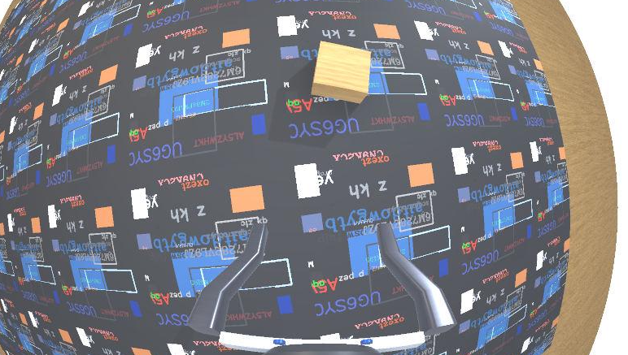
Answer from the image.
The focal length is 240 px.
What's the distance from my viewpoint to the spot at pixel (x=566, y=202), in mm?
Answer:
245 mm
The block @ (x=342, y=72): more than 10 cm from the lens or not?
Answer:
Yes
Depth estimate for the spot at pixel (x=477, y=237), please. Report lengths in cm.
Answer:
21.8 cm
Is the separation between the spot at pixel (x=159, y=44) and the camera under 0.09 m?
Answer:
No
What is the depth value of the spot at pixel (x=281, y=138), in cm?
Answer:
20.4 cm
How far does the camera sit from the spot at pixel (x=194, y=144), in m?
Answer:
0.195 m
